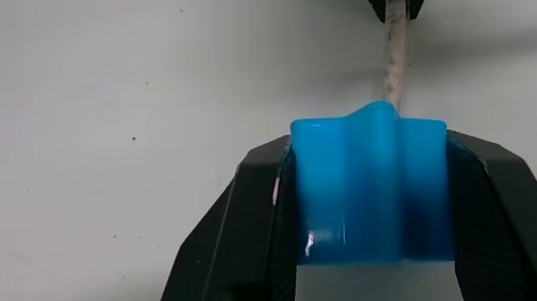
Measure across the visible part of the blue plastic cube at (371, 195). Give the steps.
True size ≈ 2.9 cm
Edges: (366, 105), (375, 263)
Size in pixels = √((375 − 366)² + (263 − 105)²) = 158 px
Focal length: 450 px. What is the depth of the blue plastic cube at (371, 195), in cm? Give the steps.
Distance = focal length × true size / size in pixels = 450 × 2.9 / 158 = 8.3 cm
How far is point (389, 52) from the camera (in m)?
0.115
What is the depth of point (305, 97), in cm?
11.4
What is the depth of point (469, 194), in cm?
7.6
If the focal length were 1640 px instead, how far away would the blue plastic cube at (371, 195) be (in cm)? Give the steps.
Distance = focal length × true size / size in pixels = 1640 × 2.9 / 158 = 30.1 cm
